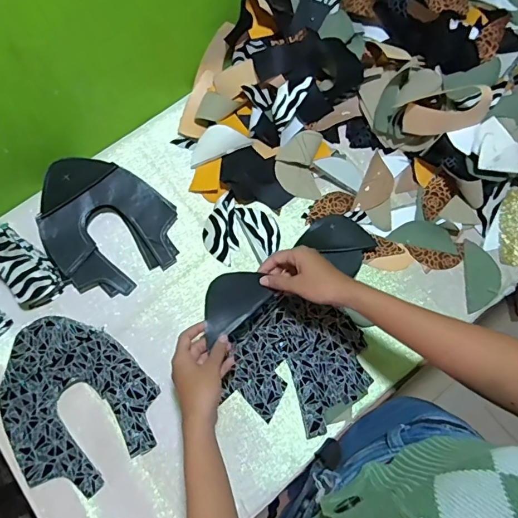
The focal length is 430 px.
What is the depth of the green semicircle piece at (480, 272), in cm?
67.1
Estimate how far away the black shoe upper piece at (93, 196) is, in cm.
68.7
